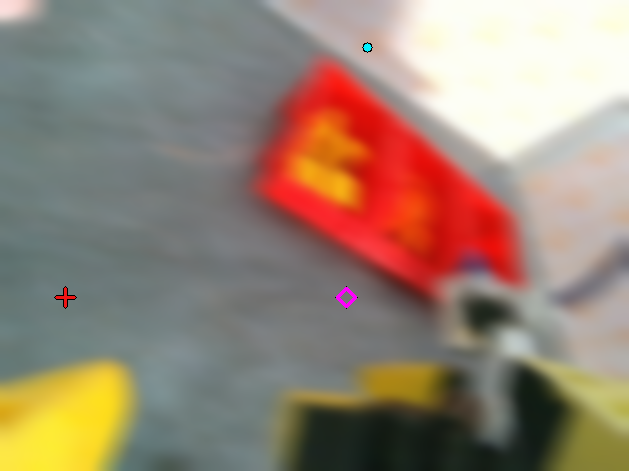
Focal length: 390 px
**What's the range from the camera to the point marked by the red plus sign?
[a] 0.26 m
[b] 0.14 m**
a

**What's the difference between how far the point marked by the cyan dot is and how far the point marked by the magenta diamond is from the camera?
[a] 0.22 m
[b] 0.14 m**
a

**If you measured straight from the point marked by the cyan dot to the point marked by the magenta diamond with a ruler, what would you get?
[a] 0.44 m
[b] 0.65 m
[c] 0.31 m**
a

